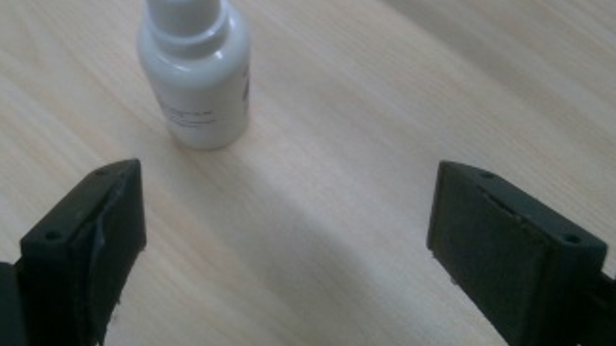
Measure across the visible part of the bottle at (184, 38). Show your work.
Physical size ≈ 2.8 cm
Endpoints: (139, 38), (248, 38)
Size in the image = 248 − 139 = 109 px
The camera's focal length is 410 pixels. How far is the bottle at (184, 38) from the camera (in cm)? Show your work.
Depth = focal length × physical size / size in the image = 410 × 2.8 / 109 = 10.5 cm
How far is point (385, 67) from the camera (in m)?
0.162
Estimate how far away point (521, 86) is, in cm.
16.0
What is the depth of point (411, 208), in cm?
14.6
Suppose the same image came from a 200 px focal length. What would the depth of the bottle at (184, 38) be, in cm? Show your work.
Depth = focal length × physical size / size in the image = 200 × 2.8 / 109 = 5.1 cm
